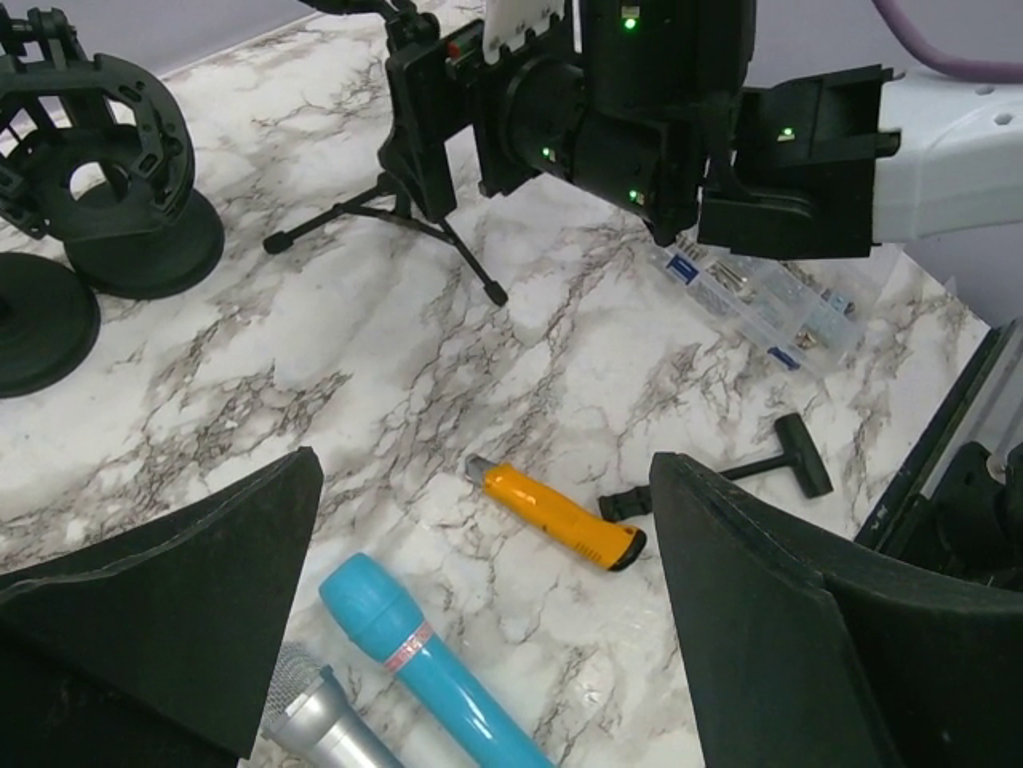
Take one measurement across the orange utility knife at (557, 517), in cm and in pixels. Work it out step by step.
True size ≈ 13.7 cm
Edge pixels: (467, 473), (637, 556)
Size in the image = sqrt((637 - 467)^2 + (556 - 473)^2) = 189 px
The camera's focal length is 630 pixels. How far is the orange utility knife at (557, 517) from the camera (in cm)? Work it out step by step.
Distance from the camera = focal length * true size / size in the image = 630 * 13.7 / 189 = 45.7 cm
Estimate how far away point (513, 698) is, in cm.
41.4
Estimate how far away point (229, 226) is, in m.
0.51
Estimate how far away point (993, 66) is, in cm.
25.2
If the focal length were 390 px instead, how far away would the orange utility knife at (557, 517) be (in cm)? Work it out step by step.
Distance from the camera = focal length * true size / size in the image = 390 * 13.7 / 189 = 28.3 cm
